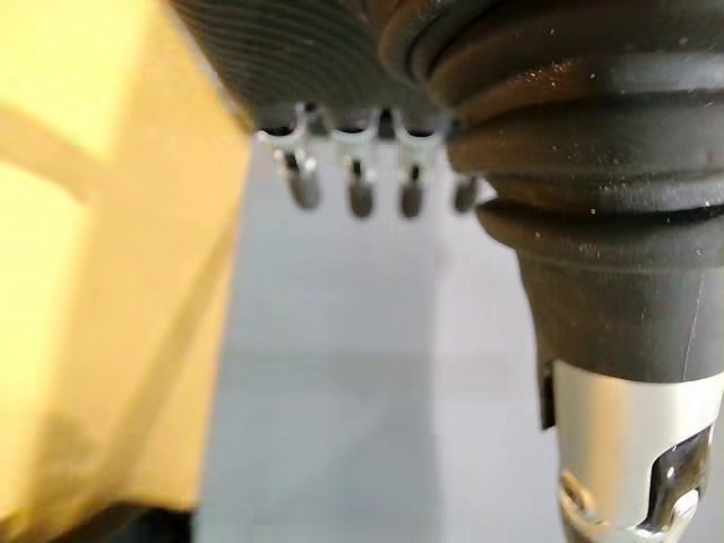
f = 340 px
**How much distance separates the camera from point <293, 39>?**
Close to 7.5 cm.

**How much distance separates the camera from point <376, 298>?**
Close to 69.3 cm.

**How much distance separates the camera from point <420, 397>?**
Close to 66.4 cm.

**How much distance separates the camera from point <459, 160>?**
Close to 7.0 cm.

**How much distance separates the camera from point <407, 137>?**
Close to 13.0 cm.

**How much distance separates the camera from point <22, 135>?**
Close to 14.9 cm.

